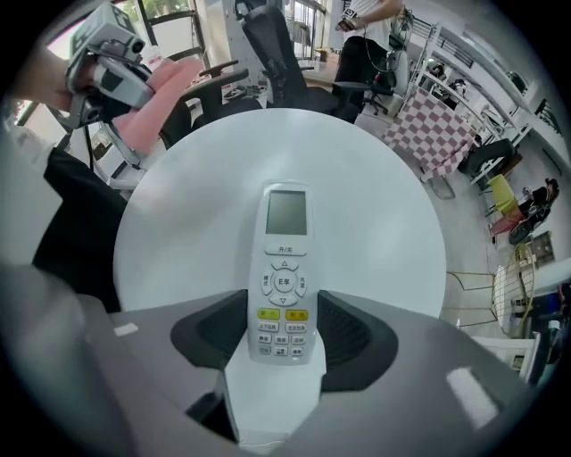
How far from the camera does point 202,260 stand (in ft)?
0.395

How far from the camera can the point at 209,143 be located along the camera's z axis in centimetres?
19.4

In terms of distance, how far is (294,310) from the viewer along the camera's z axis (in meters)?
0.084

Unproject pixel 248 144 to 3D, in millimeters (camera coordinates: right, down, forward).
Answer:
(-57, -125, 187)

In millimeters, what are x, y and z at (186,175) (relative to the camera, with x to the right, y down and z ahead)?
(-146, -73, 166)

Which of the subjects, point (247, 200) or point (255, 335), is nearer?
point (255, 335)

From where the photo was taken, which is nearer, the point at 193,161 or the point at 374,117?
the point at 193,161

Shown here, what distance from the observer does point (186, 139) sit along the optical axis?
203mm

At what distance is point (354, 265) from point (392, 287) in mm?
51

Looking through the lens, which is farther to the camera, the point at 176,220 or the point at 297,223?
the point at 176,220

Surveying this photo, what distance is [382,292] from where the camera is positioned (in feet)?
0.356

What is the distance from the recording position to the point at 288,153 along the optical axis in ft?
0.577

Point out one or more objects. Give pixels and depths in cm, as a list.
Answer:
- remote [284, 267]: 9.3 cm

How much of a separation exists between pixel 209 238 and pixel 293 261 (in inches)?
3.66

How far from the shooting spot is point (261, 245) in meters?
0.097

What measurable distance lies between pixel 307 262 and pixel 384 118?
2779 millimetres

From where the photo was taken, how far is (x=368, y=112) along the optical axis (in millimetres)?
1595

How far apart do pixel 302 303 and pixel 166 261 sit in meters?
0.149
